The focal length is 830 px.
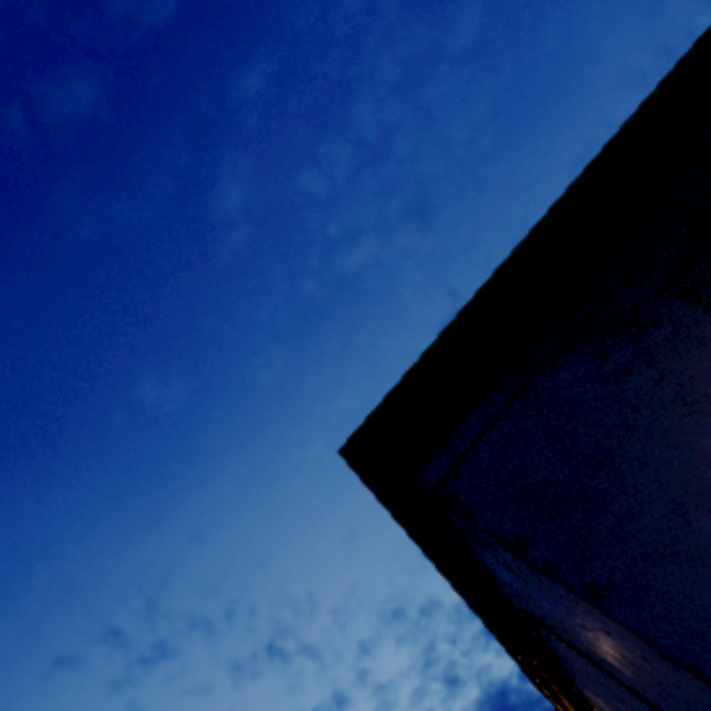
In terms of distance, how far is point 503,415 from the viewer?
284cm

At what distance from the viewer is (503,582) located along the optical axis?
321cm

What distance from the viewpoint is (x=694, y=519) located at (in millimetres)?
2398

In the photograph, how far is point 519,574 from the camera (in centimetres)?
281

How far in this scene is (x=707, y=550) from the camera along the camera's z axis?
7.65 feet

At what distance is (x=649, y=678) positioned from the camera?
2.64m

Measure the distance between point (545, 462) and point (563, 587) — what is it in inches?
16.2

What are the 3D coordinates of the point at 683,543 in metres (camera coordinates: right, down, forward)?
(0.91, 0.55, 2.37)

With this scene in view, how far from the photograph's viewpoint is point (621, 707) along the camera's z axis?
374 cm

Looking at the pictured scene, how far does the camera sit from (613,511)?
2499 millimetres

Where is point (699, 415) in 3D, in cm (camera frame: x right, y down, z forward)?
(101, 21, 258)

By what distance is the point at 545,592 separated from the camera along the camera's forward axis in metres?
2.73

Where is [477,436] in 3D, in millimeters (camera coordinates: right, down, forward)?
(404, 302, 2806)
